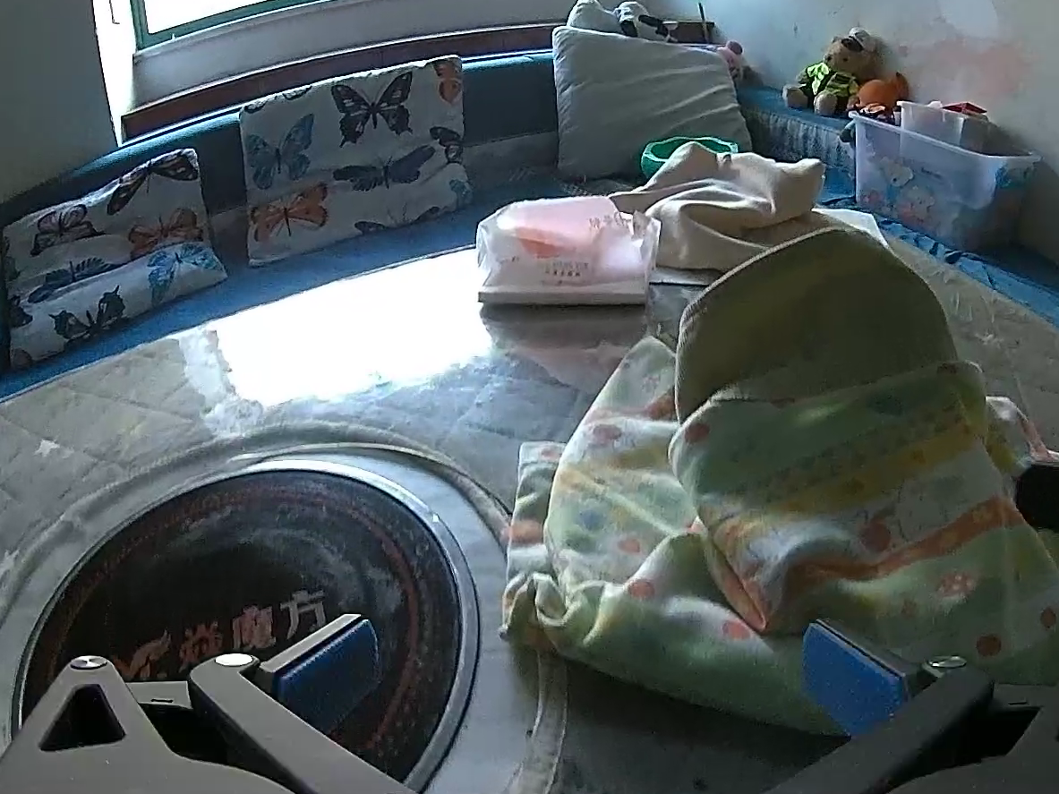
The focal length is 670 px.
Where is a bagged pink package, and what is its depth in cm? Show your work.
Pixel: (566, 256)
Opposite edges: (476, 251), (655, 251)
Span in the image = 655 − 476 = 179 px
Physical span ≈ 12.9 cm
Distance = focal length × physical span ÷ span in the image = 670 × 12.9 ÷ 179 = 48.3 cm
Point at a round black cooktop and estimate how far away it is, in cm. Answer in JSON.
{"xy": [229, 621], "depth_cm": 26.1}
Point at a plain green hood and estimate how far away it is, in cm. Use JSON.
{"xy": [820, 317], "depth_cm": 26.0}
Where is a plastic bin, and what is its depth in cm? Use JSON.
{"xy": [937, 178], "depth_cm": 132.7}
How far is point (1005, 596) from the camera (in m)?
0.202
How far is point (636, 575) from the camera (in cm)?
23.0
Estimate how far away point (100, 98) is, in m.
1.270
